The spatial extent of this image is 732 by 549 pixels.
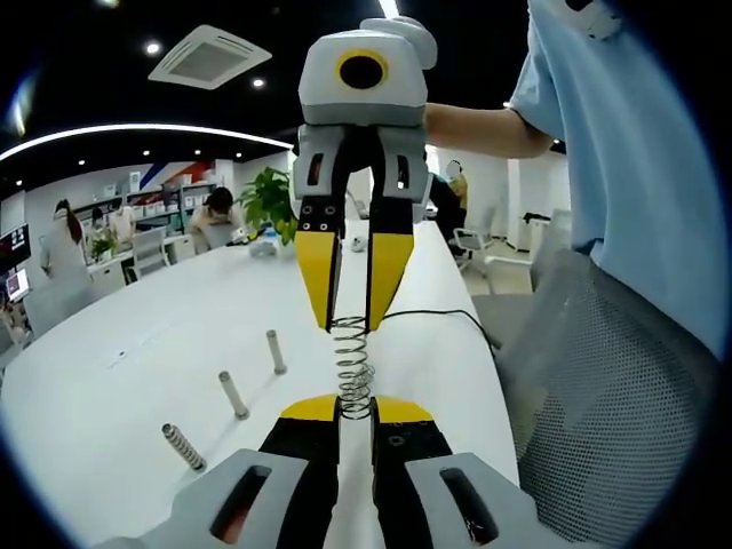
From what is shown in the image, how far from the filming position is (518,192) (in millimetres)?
3473

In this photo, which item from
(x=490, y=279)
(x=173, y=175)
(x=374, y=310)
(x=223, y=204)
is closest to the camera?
(x=374, y=310)

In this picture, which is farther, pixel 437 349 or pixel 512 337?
pixel 437 349

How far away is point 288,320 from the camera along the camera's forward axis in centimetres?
40.1

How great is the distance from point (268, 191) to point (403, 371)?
0.674 m

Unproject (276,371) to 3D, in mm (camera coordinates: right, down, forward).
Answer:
(-103, 107, 271)

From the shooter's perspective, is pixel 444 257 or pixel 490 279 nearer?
pixel 444 257

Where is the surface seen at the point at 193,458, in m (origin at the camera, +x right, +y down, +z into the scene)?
(-0.140, 0.146, 0.126)

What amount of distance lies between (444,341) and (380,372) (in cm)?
11.1

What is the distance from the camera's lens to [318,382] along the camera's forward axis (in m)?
0.258

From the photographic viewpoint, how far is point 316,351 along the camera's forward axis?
0.316 meters

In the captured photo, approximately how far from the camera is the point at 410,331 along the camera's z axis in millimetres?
355

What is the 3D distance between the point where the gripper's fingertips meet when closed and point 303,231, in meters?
0.091

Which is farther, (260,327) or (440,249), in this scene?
(440,249)

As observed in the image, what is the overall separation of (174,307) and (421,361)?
0.556m

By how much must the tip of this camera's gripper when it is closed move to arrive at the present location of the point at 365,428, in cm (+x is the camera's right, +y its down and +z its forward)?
(0.1, 7.5, 8.1)

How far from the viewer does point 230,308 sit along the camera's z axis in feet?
1.489

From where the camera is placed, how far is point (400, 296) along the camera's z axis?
0.474 metres

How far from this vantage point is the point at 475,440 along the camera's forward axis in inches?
6.52

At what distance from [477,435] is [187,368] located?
1.200 ft

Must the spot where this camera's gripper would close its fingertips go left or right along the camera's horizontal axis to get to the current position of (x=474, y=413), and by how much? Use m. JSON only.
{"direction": "right", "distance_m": 0.110}

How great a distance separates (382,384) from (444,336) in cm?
13.2

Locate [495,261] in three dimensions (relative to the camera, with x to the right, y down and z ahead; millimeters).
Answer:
(689, -118, 1086)

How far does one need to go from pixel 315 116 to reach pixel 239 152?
717.3 centimetres

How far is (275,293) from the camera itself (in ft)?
1.722

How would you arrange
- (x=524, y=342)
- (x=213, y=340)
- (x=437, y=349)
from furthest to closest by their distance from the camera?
(x=213, y=340), (x=437, y=349), (x=524, y=342)

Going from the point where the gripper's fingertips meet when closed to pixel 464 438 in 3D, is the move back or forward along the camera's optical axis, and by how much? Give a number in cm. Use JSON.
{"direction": "forward", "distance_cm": 5.5}
